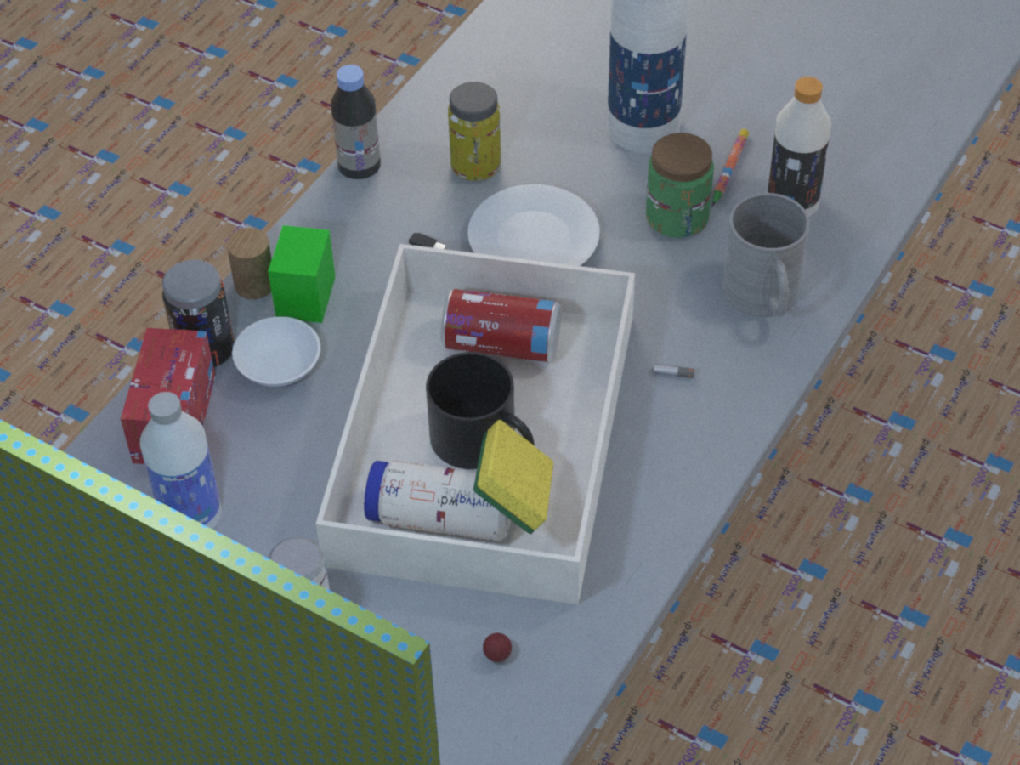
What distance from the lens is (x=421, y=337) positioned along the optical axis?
212.7 cm

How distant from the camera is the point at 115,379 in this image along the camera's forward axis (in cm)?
306.3

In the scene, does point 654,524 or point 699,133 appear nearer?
point 654,524

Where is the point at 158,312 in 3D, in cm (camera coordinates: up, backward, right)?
(11.4, -315.1, -57.3)

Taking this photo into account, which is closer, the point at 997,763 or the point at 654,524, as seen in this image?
the point at 654,524

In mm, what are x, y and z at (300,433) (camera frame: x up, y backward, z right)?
(-55, -2049, -222)

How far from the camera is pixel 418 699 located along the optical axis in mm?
1326

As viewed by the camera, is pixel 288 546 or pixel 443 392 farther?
pixel 443 392

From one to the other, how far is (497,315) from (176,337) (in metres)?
0.340

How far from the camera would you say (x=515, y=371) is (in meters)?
2.094

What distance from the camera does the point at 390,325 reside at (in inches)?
82.64

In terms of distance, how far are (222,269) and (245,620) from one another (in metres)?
1.881

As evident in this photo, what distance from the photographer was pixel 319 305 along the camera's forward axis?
2124 millimetres

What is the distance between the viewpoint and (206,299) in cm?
202.4

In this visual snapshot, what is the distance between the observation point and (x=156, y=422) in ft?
6.059

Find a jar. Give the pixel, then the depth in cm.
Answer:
[431,501], 191.4 cm

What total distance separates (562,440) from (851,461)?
101.9 cm

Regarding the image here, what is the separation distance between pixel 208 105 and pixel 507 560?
1808 millimetres
